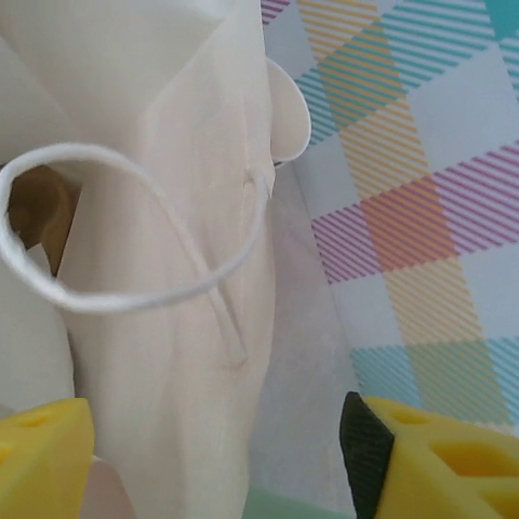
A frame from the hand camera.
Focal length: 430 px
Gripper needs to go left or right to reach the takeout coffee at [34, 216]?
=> left
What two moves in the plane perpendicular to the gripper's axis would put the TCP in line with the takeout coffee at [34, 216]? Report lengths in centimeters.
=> left: 14.9 cm, then down: 4.9 cm
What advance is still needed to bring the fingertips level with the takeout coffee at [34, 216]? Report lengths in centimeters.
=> 25.9 cm
